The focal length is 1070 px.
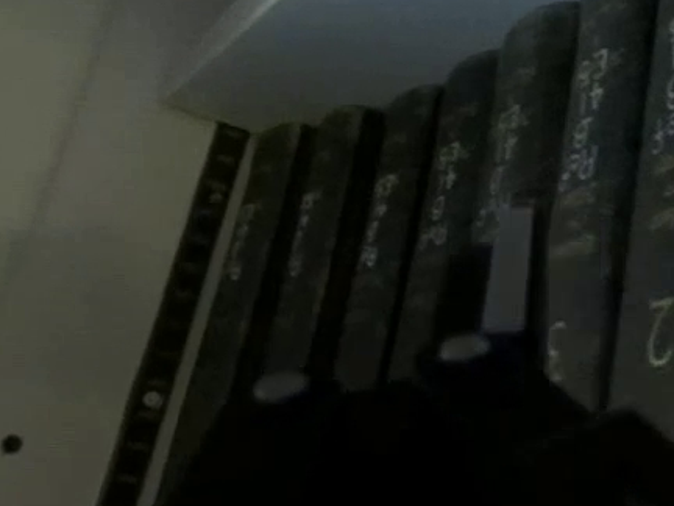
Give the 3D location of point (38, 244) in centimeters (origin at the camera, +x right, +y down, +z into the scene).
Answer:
(-12.9, -0.6, 52.5)

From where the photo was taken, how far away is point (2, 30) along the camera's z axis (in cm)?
53.5

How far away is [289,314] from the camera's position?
47.4 cm

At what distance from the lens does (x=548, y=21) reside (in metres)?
0.354

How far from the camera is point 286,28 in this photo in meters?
0.430

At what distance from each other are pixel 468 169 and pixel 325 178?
113 millimetres

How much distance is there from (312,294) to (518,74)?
0.146 metres

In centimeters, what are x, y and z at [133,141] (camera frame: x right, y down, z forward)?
(-9.4, -5.5, 54.3)

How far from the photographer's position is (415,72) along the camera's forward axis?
17.21 inches

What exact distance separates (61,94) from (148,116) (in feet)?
0.129

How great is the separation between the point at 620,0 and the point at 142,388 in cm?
30.9

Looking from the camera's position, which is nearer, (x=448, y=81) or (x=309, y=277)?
(x=448, y=81)

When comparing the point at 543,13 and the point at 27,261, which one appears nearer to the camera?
the point at 543,13

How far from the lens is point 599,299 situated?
272 mm

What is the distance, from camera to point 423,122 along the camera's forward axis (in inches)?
17.21

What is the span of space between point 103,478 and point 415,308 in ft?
0.630

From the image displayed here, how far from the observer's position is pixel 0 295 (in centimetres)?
51.6

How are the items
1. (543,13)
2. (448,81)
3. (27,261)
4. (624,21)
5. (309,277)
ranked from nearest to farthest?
(624,21), (543,13), (448,81), (309,277), (27,261)

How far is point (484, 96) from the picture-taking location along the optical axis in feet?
1.290

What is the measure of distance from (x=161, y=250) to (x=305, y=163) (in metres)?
0.081

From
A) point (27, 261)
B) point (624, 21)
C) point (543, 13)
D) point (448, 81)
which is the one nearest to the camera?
point (624, 21)

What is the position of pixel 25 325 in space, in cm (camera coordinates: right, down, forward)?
(-13.1, 3.0, 51.7)
